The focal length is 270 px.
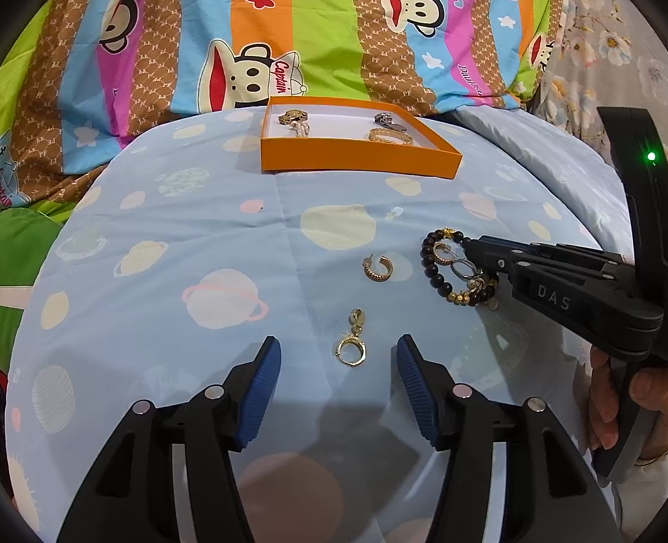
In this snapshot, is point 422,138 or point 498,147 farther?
point 498,147

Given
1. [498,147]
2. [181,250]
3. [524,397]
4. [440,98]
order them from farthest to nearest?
[440,98] > [498,147] > [181,250] > [524,397]

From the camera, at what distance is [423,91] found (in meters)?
0.443

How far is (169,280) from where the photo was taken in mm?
142

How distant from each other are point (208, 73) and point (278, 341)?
0.519m

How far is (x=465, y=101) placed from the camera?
47.6cm

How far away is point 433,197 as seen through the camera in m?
0.229

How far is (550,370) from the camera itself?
12.2 cm

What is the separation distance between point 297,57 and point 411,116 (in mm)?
280

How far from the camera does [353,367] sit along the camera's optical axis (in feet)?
0.400

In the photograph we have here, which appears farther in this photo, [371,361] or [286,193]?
[286,193]

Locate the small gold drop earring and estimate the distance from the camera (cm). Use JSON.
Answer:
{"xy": [352, 345], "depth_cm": 13.0}

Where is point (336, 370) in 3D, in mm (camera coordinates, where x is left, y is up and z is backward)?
(-1, -47, -120)

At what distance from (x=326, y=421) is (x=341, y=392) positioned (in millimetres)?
15

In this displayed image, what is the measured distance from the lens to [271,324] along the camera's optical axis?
0.133m

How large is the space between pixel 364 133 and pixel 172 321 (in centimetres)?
31.9

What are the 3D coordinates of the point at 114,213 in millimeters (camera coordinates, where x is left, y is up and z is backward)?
(203, 53, -177)

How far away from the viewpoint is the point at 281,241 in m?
0.172
